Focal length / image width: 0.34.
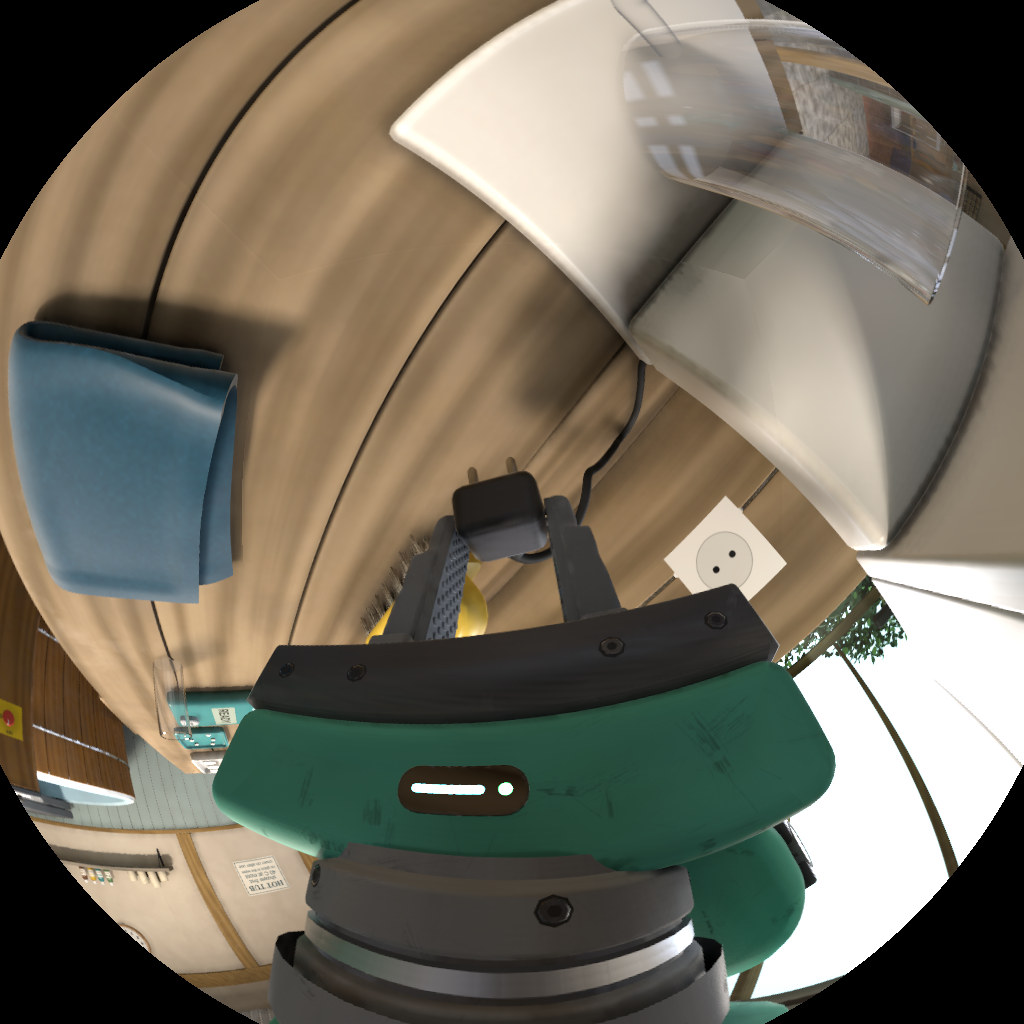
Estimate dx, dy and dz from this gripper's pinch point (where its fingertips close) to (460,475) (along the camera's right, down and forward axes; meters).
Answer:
(-0.031, -0.030, 0.075)

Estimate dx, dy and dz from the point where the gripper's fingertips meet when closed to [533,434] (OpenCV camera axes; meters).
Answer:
(0.018, -0.060, 0.082)

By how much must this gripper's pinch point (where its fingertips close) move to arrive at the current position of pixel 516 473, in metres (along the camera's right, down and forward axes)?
(0.005, -0.021, -0.016)

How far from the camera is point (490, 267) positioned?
13.2cm

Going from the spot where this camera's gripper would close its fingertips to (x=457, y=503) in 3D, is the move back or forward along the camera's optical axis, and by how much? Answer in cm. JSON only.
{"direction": "back", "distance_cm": 1.8}

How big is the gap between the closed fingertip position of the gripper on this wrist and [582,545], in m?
0.052

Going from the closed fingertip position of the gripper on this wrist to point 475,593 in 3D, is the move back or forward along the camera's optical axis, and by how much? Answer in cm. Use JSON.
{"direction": "forward", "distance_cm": 8.0}

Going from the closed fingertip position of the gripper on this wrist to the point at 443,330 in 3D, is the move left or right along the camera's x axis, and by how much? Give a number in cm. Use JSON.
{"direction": "left", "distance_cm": 3.0}

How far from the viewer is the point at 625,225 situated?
125 millimetres

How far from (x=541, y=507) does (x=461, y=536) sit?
0.033 meters

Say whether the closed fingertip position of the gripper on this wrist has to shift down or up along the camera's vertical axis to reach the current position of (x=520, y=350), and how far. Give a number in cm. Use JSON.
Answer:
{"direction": "up", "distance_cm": 9.6}

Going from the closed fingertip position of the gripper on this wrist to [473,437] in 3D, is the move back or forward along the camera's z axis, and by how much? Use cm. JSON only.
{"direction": "forward", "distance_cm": 5.6}

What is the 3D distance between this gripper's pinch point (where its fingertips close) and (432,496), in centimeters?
9.2

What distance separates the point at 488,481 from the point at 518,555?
51 mm

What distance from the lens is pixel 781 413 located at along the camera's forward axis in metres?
0.118

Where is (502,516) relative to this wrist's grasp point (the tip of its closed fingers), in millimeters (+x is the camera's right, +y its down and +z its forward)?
(-1, -4, -24)

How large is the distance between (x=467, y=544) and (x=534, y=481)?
1.47 inches

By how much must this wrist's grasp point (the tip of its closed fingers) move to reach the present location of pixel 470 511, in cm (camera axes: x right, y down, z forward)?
(-1.3, -0.6, -2.2)

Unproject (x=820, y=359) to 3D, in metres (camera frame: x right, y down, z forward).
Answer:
(0.143, -0.071, 0.103)

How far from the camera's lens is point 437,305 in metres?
0.135
